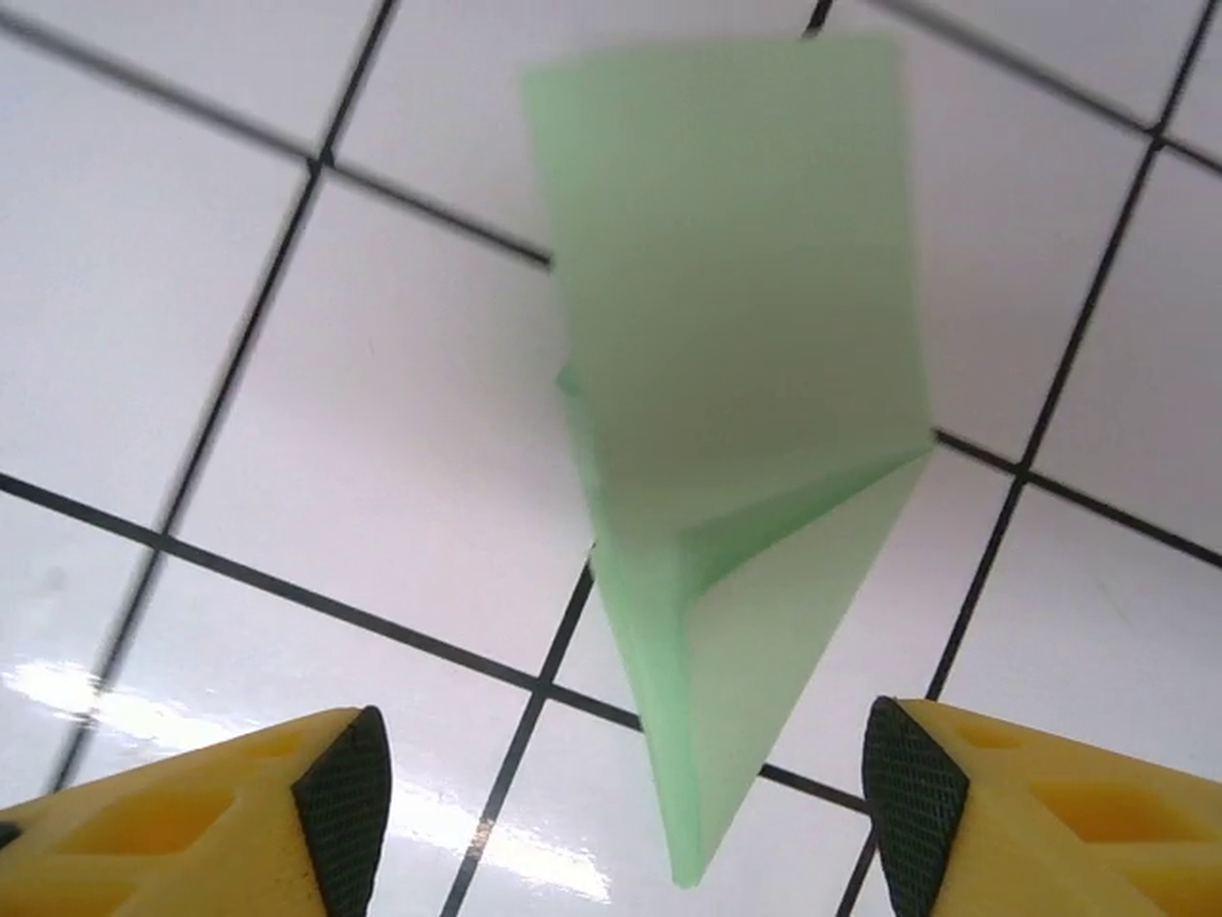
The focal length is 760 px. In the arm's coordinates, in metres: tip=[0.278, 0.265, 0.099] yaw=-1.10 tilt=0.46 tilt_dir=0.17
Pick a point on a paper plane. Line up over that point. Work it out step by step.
Paper plane: at (745, 383)
Going straight down, the gripper lands at: (566, 594)
Gap right in the picture ≈ 0.048 m
Gap up in the picture ≈ 0.053 m
Picture right, in the arm's axes = (cos(yaw), sin(yaw)) = (cos(-1.10), sin(-1.10)) = (0.454, -0.891)
Picture up, in the arm's axes = (-sin(yaw), cos(yaw)) = (0.891, 0.454)
Move = gap right × picture right + gap up × picture up = 0.048 × (0.454, -0.891) + 0.053 × (0.891, 0.454) = (0.069, -0.019) m
Goal = tip + move = (0.278, 0.265) + (0.069, -0.019) = (0.347, 0.246) m
Distance to move = √(0.069² + (-0.019)²) = 0.072 m
Lined up before the move (within 0.02 m)? 0.072 ≥ 0.02, so no
